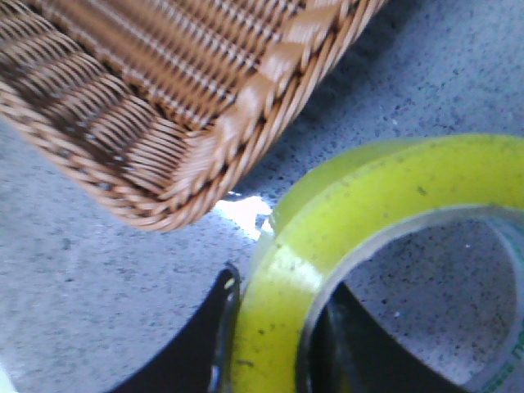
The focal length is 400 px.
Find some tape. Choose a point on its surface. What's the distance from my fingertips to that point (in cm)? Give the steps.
Where the fingertips would meet: at (267, 296), depth: about 11.7 cm
Tape: at (381, 191), depth: about 8.6 cm
Forward = object depth - fingertip depth = 8.6 - 11.7 = -3.1 cm
Right of the fingertips: about 2.4 cm
Down from the fingertips: about -3.1 cm
Straight-line distance = sqrt(forward^2 + right^2 + down^2) = sqrt((-3.1)^2 + 2.4^2 + (-3.1)^2) = 5.0 cm
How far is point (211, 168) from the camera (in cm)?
16.6
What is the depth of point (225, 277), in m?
0.109
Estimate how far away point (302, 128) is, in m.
0.225
